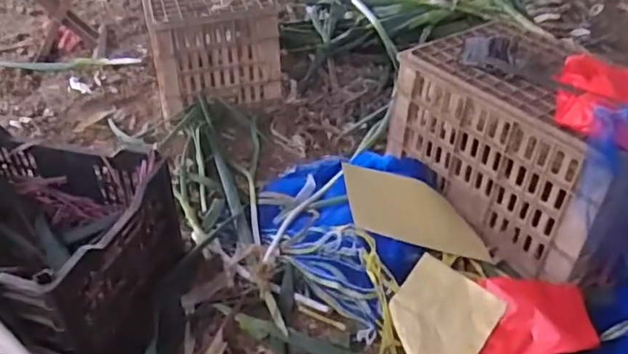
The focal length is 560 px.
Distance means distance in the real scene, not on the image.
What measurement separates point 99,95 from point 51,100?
0.448 ft

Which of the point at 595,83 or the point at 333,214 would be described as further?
the point at 333,214

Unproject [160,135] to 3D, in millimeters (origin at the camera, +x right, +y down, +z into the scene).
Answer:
(-403, -108, 1442)

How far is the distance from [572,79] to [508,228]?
291 mm

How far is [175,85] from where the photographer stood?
1411mm

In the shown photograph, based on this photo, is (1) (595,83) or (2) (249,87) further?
(2) (249,87)

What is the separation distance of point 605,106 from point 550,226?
0.22m

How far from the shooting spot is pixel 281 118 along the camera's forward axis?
1485 mm

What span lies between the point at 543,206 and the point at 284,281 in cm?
48.0

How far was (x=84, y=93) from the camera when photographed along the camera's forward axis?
5.270 ft

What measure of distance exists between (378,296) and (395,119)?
16.70 inches

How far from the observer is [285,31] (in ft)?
6.10

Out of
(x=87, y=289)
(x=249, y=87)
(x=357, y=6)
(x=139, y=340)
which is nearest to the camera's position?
(x=87, y=289)

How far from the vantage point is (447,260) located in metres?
1.05

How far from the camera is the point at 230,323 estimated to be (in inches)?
39.54

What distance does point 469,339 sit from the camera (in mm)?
949

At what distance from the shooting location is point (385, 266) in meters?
1.00

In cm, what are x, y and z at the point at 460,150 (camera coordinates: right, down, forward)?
(28.5, -5.2, 112.5)

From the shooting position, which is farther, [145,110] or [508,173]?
[145,110]

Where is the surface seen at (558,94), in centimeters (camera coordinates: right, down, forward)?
(42.9, -14.6, 102.9)

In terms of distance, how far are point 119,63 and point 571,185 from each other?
1.34 metres

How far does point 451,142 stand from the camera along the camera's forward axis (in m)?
1.15

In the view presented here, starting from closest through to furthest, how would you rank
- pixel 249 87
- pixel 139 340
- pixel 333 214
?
pixel 139 340
pixel 333 214
pixel 249 87
